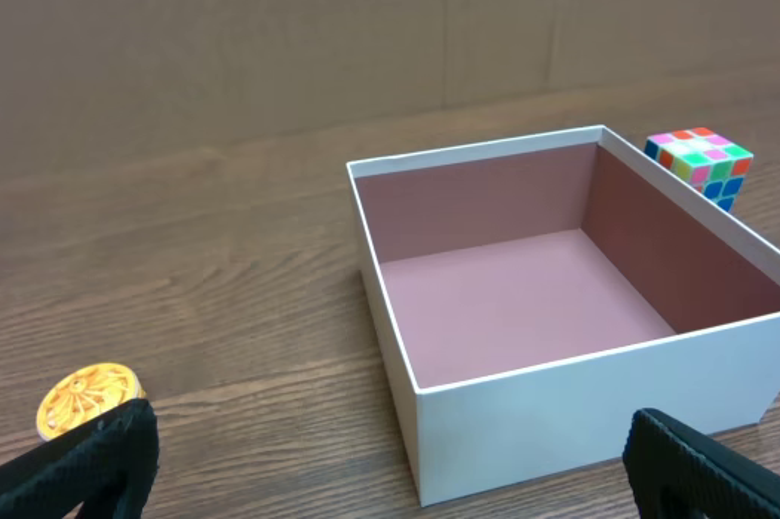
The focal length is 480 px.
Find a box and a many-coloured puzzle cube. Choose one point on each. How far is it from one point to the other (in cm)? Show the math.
Box: pixel (582, 298), depth ≈ 33.5 cm
Many-coloured puzzle cube: pixel (700, 156), depth ≈ 37.4 cm
Difference in the image plane ≈ 15.3 cm
Depth difference = 37.4 - 33.5 = 3.9 cm
Distance = √(difference in the image plane² + depth difference²) = √(15.3² + 3.9²) = 15.8 cm
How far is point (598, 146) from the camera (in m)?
0.348
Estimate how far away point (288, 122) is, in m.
0.575
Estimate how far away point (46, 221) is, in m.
0.456
